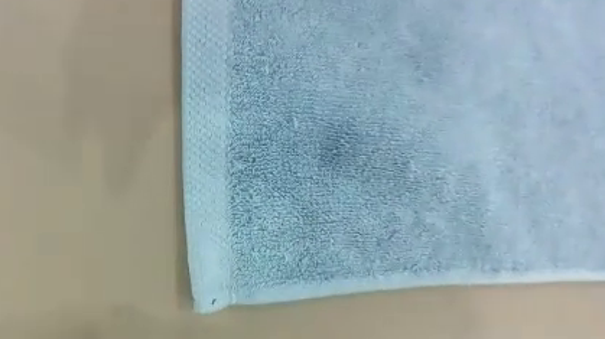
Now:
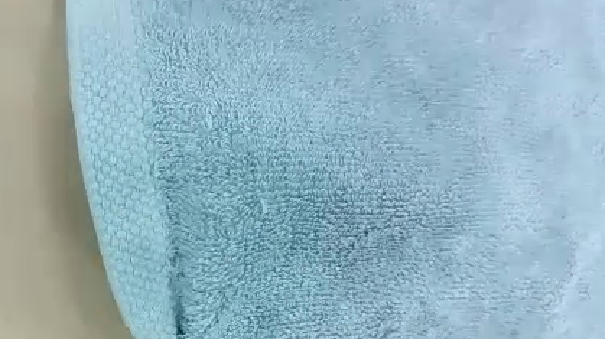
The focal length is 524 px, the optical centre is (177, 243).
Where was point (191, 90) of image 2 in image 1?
[267, 38]
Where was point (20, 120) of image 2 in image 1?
[140, 47]
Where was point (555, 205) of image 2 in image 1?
[506, 149]
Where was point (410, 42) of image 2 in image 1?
[409, 22]
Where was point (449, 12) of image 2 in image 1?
[436, 4]
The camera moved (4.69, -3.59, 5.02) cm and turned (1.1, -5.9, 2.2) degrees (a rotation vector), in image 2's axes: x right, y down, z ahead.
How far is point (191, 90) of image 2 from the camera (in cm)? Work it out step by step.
Match in image 1: (267, 38)
Lens distortion: too large to triangulate
Estimated depth: about 13.4 cm
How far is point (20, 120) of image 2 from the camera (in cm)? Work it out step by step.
Match in image 1: (140, 47)
Lens distortion: too large to triangulate
Estimated depth: about 14.1 cm
